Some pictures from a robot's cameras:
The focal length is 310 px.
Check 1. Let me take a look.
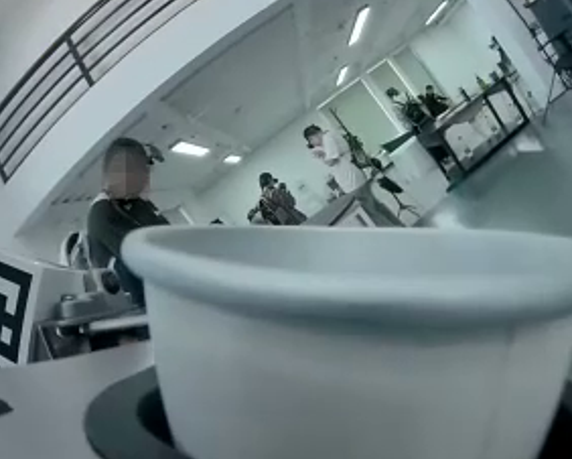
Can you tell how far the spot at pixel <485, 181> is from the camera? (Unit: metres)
2.14 metres.
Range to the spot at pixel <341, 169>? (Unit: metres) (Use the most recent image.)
3.01 metres.
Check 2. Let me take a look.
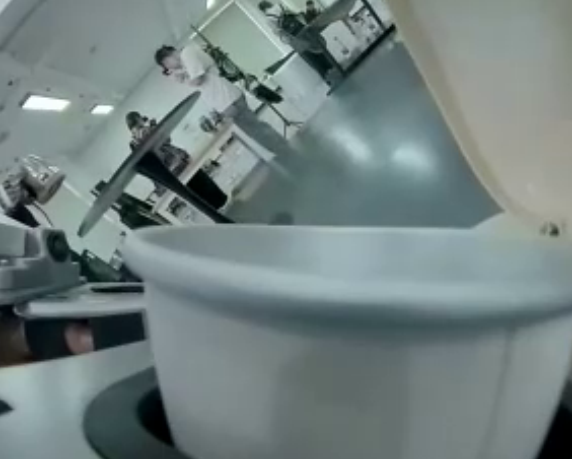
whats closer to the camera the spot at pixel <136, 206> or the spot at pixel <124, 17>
The spot at pixel <124, 17>.
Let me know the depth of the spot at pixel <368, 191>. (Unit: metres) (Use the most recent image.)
1.21 metres.
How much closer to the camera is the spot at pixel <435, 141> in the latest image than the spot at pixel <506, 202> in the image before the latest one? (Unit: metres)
0.64 metres.
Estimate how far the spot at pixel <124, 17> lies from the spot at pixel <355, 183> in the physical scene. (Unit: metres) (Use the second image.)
4.47 metres.
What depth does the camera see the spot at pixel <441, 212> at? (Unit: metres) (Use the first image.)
2.39 metres.
